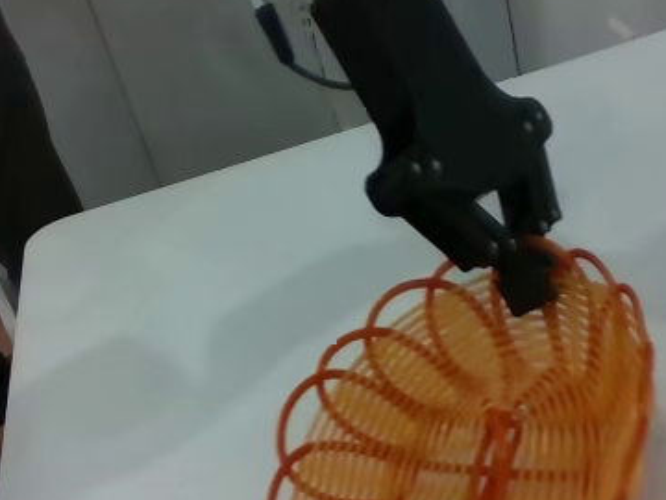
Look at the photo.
Input: Distance, pixel 56,187 to the basket @ 467,491? [centimetres] Number only.
Output: 126.3
Input: Distance, pixel 343,217 to pixel 217,41? [centimetres] Number only.
Output: 144.2
Input: Distance, pixel 209,491 to pixel 108,147? [centimetres] Number only.
Output: 171.6
Input: Distance, pixel 67,30 to pixel 80,408? [centimetres] Number only.
Output: 156.2
Input: Please report how much more distance separates the camera from pixel 108,147 than from pixel 56,187. [centimetres] Number only.
Output: 55.6
